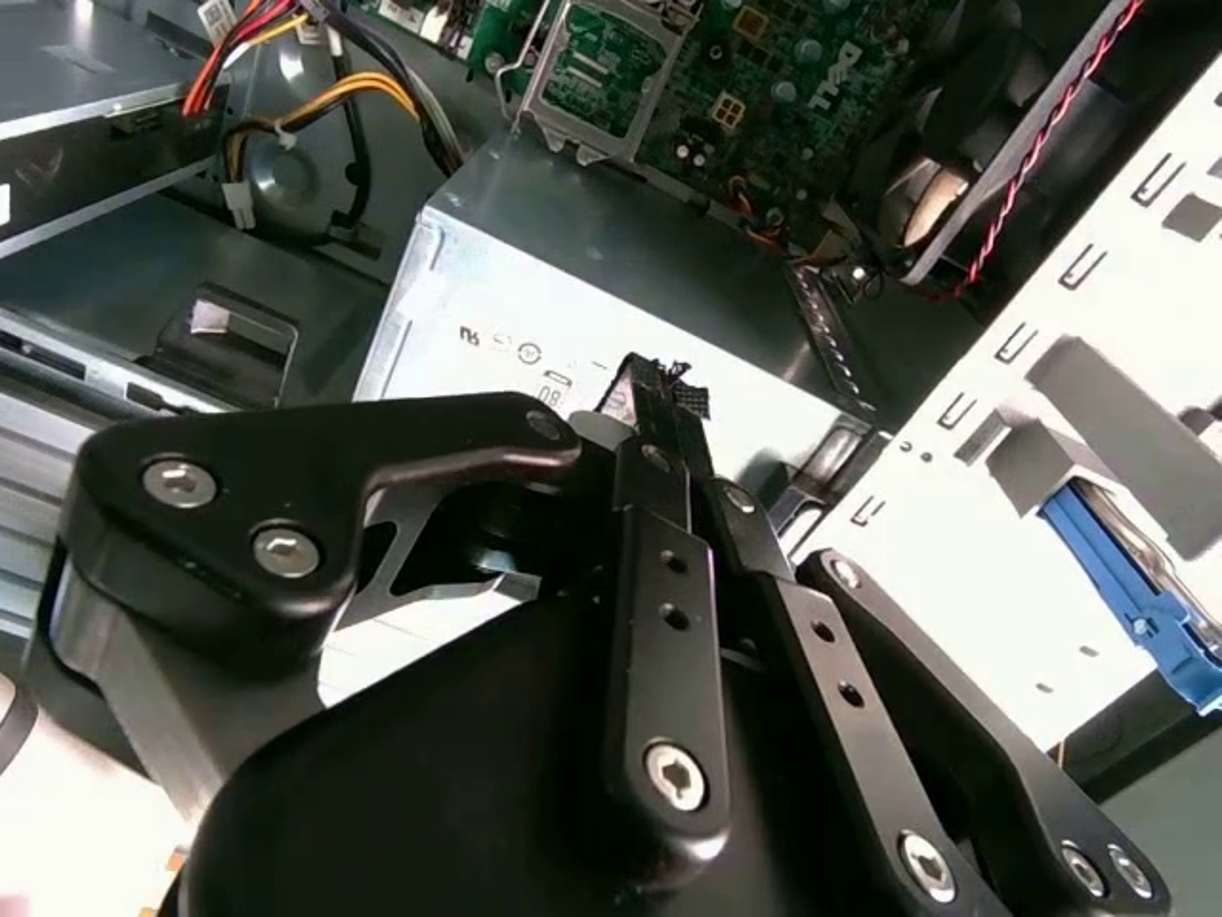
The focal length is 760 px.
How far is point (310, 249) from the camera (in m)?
0.35
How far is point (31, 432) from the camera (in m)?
0.22
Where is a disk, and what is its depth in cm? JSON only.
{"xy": [1146, 612], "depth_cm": 29.5}
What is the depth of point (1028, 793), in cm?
8.4
